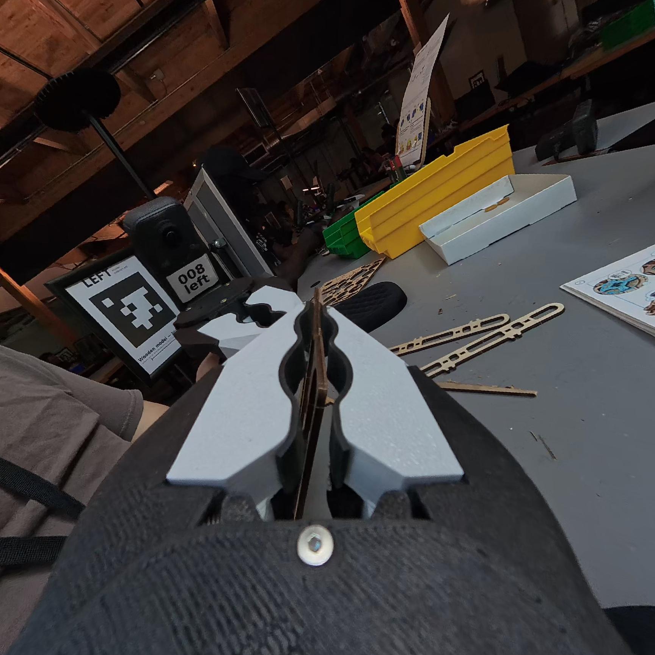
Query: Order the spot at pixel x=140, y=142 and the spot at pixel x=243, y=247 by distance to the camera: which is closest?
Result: The spot at pixel x=243, y=247.
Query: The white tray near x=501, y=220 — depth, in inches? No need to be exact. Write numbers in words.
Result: Sixteen inches.
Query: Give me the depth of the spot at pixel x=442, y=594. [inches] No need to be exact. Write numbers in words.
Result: Two inches.
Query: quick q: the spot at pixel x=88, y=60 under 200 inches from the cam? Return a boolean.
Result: True
